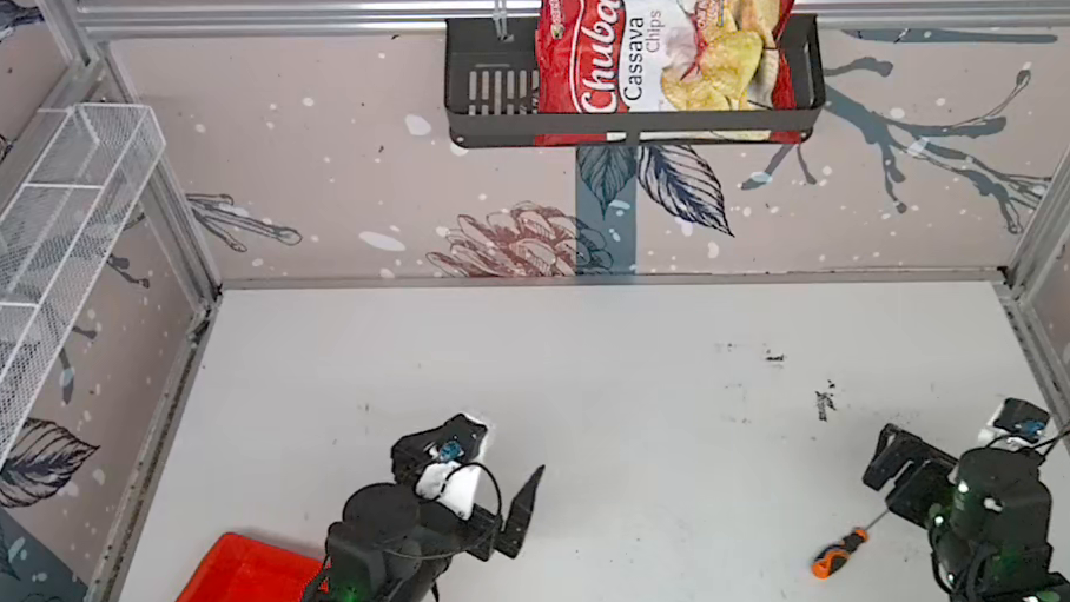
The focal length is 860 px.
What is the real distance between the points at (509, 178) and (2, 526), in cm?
70.0
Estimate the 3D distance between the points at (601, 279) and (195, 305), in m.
0.600
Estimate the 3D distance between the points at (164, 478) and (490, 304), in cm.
48.7
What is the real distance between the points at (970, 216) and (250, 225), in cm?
101.0
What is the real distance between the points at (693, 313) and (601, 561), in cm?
41.5
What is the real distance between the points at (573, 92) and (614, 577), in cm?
52.8
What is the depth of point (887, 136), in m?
1.111
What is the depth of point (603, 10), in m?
0.870
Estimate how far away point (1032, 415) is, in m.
0.740
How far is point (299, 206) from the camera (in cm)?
116.9
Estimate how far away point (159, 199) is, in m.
1.132
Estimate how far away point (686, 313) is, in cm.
122.5
